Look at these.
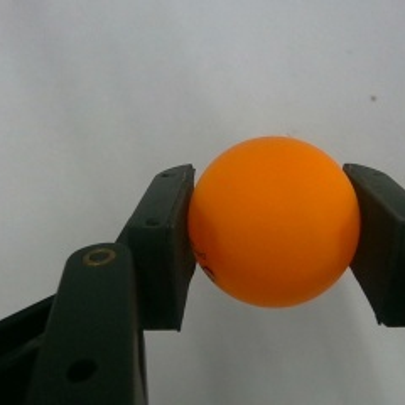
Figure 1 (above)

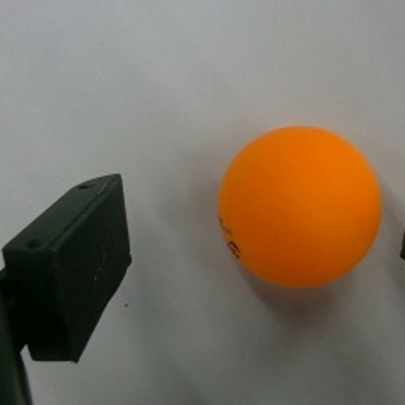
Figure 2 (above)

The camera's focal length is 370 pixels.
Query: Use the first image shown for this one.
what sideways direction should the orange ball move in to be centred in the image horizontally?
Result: left
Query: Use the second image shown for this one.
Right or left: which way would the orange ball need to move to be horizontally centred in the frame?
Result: left
